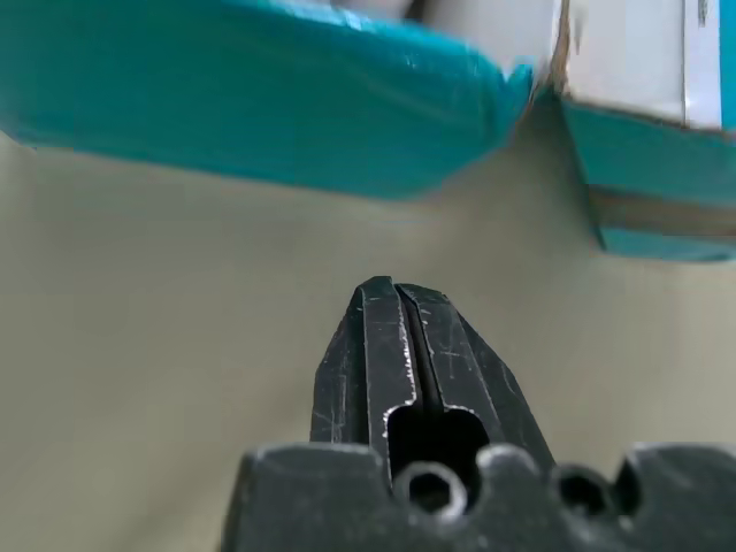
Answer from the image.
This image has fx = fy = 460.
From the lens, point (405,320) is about 7.4 centimetres away.
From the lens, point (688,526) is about 4.4 centimetres away.
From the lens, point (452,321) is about 7.5 centimetres away.
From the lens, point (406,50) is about 7.5 centimetres away.
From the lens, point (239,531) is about 4.2 centimetres away.
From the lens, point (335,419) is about 6.1 centimetres away.
